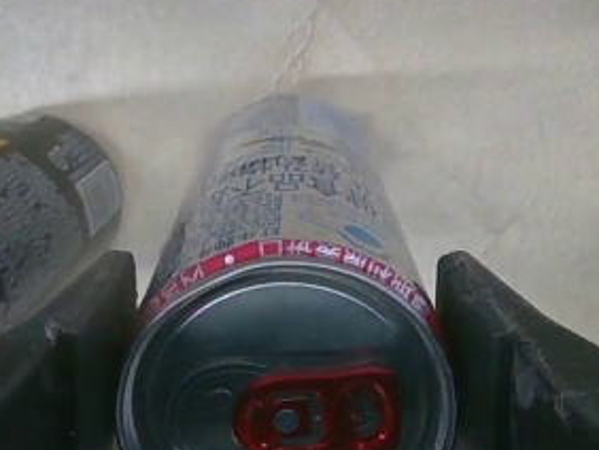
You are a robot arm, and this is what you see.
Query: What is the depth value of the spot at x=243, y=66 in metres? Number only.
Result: 0.264
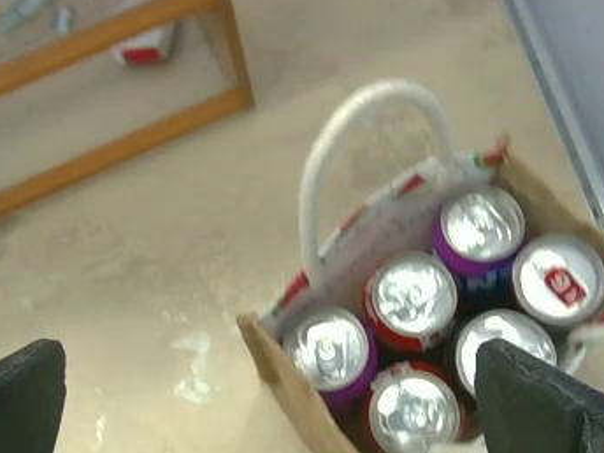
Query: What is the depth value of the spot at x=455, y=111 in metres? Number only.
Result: 0.634
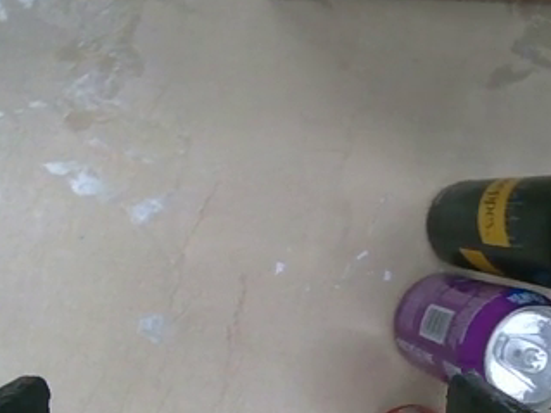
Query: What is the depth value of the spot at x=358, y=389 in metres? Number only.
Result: 0.425
